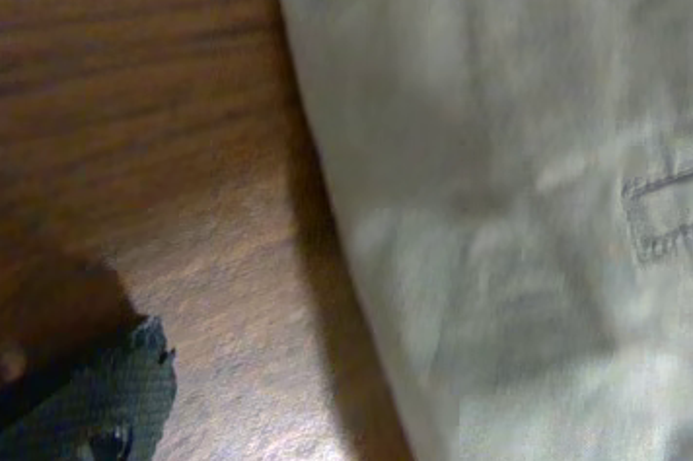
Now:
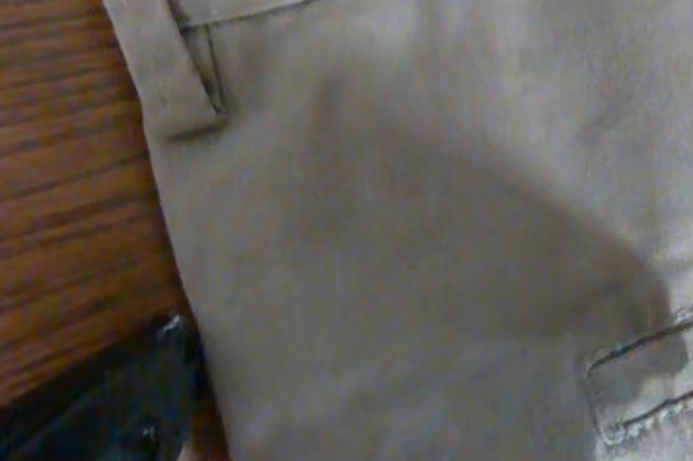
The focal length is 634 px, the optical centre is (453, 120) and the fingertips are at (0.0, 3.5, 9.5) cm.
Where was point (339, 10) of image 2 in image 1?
out of view
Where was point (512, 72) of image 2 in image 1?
out of view
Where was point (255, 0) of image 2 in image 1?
out of view
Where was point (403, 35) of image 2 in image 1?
out of view
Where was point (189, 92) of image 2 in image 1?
out of view
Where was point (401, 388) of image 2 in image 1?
[491, 199]
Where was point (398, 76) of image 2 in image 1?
out of view
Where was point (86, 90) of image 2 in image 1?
out of view
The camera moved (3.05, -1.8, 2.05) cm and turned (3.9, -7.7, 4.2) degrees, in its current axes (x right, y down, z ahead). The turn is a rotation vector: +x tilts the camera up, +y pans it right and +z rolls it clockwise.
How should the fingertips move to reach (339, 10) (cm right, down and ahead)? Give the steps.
Match in image 1: out of view, so can't triangulate
Estimated depth ≈ 10.6 cm
Right of the camera = (x - centre x) * depth / focal length = (339 - 453) * 10.6 / 634 = -1.9 cm
Down from the camera = (y - centre y) * depth / focal length = (10 - 120) * 10.6 / 634 = -1.8 cm
From the fingertips = (right, down, depth) - fingertips = (-1.9, -1.8, 10.6) - (0.0, 3.5, 9.5) = (-1.9, -5.3, 1.1) cm
Would the fingertips close on that exact spot? no
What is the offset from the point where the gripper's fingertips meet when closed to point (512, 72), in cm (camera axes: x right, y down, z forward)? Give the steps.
Match in image 1: out of view, so can't triangulate
Estimated depth ≈ 11.7 cm
Right of the camera = (x - centre x) * depth / focal length = (512 - 453) * 11.7 / 634 = 1.1 cm
Down from the camera = (y - centre y) * depth / focal length = (72 - 120) * 11.7 / 634 = -0.9 cm
From the fingertips = (right, down, depth) - fingertips = (1.1, -0.9, 11.7) - (0.0, 3.5, 9.5) = (1.1, -4.4, 2.2) cm
Would the fingertips close on that exact spot? no
